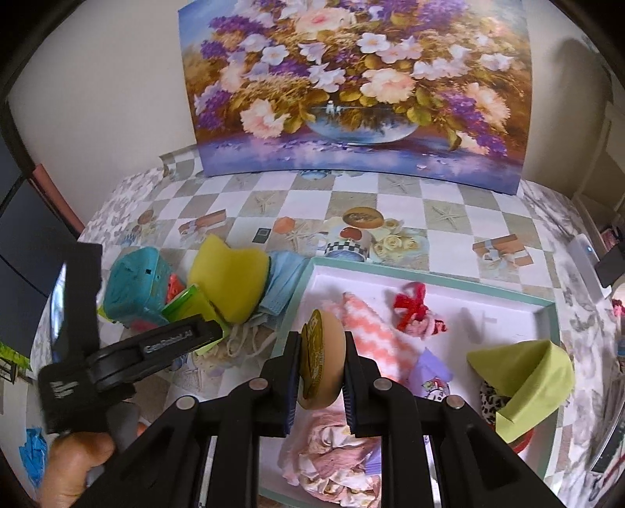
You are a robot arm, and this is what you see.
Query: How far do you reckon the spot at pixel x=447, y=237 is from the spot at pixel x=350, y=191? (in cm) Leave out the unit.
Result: 15.1
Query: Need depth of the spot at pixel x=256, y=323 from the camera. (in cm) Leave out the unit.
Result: 24.0
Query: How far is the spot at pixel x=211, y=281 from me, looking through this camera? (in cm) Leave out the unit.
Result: 23.0
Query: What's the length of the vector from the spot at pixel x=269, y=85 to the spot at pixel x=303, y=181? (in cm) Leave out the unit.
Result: 17.4
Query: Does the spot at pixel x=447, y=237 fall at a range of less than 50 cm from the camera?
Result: yes
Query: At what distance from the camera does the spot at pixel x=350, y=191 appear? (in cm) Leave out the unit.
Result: 33.2
